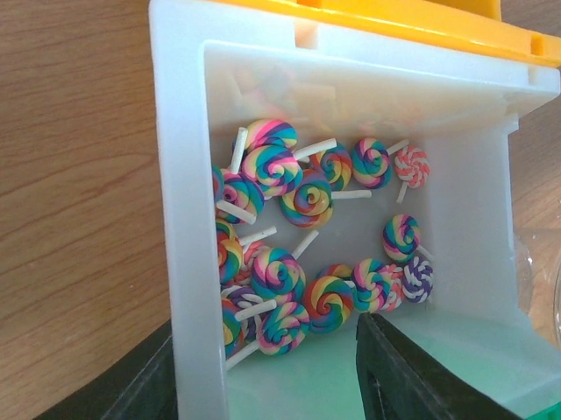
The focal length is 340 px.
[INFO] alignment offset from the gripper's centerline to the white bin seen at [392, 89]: 3.6 centimetres to the right and 6.1 centimetres up
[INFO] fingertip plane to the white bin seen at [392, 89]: 4.4 centimetres
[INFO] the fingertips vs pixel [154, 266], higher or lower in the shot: lower
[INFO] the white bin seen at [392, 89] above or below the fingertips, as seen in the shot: above
